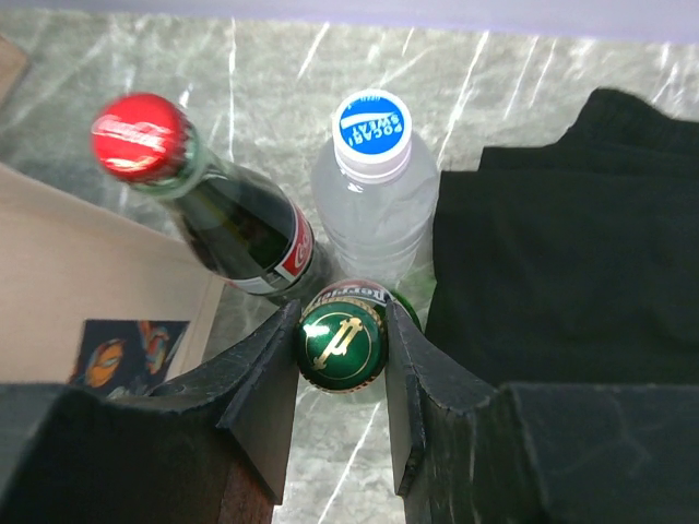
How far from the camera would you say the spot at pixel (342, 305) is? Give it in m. 0.127 m
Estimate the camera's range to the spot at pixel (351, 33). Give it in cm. 40.4 cm
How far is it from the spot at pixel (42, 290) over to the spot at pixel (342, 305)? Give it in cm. 13.3 cm
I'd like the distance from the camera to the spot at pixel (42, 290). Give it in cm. 17.3 cm
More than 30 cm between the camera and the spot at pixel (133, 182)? no
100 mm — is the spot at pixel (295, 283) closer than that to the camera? no
